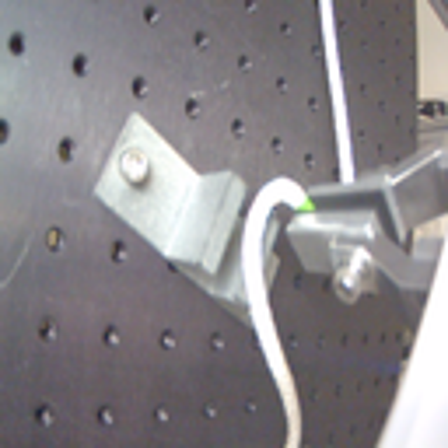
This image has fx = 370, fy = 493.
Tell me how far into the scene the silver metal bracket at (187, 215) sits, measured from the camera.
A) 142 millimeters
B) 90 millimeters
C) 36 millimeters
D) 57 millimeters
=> A
